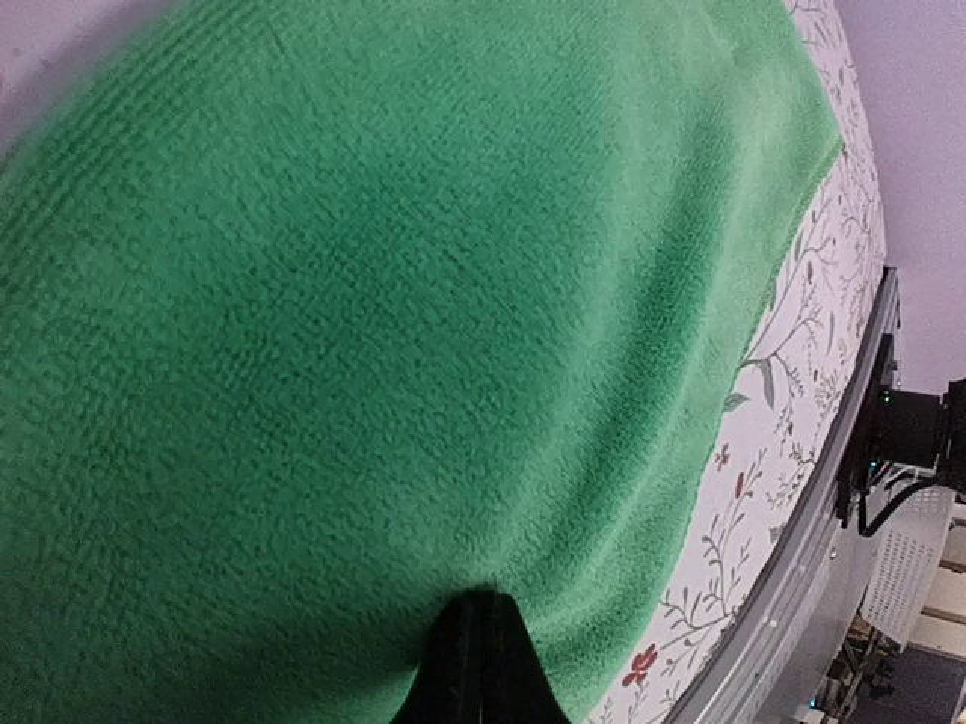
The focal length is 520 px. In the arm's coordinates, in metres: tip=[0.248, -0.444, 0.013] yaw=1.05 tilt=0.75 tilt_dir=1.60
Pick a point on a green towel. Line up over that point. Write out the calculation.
Green towel: pixel (384, 290)
Where the gripper would land: (480, 615)
Gap right in the image ≈ -0.020 m
Gap up in the image ≈ 0.062 m
Image right, in the arm's axes = (cos(yaw), sin(yaw)) = (cos(1.05), sin(1.05)) = (0.498, 0.867)
Image up, in the arm's axes = (-sin(yaw), cos(yaw)) = (-0.867, 0.498)
Move = gap right × image right + gap up × image up = -0.020 × (0.498, 0.867) + 0.062 × (-0.867, 0.498) = (-0.064, 0.014) m
Target = tip + move = (0.248, -0.444) + (-0.064, 0.014) = (0.184, -0.430) m
Length of the move = √((-0.064)² + 0.014²) = 0.066 m
Lined up before moving (within 0.02 m)? 0.066 ≥ 0.02, so no
